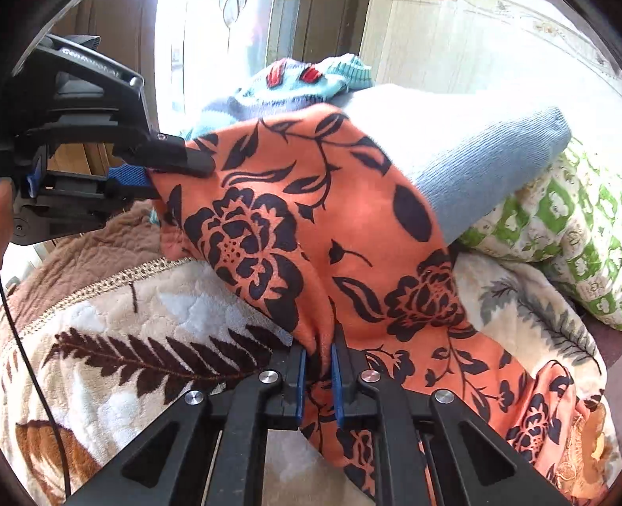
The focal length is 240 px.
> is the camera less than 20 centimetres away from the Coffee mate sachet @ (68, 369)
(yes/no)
no Coffee mate sachet in this image
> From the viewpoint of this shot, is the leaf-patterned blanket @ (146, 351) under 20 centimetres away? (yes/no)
yes
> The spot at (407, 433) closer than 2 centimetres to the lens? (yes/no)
no
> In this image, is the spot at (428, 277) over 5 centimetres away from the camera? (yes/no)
yes
